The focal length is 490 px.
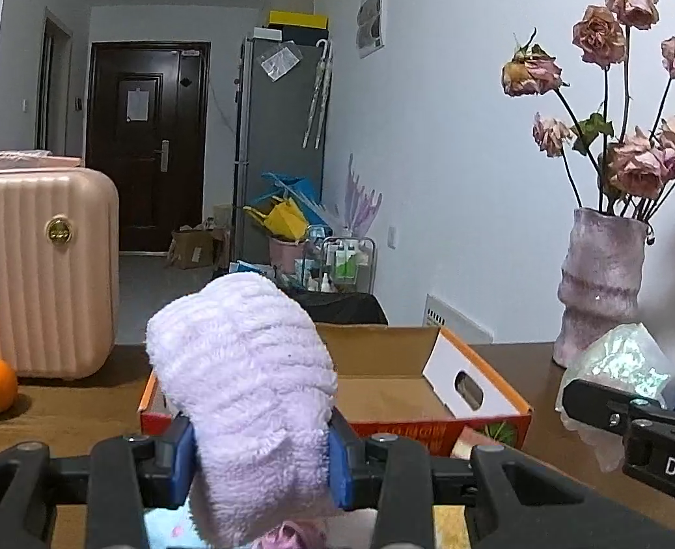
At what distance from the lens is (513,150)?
4.055ft

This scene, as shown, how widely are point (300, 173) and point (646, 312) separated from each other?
2.569 meters

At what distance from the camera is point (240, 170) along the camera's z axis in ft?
9.820

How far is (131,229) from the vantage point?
4521 mm

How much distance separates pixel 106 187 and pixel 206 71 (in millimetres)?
4443

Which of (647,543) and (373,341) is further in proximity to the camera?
(373,341)

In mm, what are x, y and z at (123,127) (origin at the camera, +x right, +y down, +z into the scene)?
(-2029, -1457, 4263)

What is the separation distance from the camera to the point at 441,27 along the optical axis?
5.140ft

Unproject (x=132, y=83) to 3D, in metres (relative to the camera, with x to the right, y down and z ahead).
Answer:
(-1.929, -1.893, 4.183)

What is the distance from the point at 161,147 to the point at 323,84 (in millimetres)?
2177

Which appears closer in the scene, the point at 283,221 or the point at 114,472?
the point at 114,472

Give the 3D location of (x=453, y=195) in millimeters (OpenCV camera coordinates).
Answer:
(385, -258, 1564)

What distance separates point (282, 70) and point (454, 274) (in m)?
2.002

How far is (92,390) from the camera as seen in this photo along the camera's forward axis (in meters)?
0.478

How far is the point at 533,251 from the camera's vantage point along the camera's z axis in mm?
1162

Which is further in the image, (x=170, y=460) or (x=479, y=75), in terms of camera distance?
(x=479, y=75)

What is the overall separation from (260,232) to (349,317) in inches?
72.59

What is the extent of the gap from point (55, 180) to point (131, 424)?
10.18 inches

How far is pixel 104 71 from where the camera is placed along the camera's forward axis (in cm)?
406.2

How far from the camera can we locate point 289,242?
2.706 m

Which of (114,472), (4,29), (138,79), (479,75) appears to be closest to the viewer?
(114,472)

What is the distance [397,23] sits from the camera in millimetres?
1934

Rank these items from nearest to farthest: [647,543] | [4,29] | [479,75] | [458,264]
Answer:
[647,543], [479,75], [458,264], [4,29]
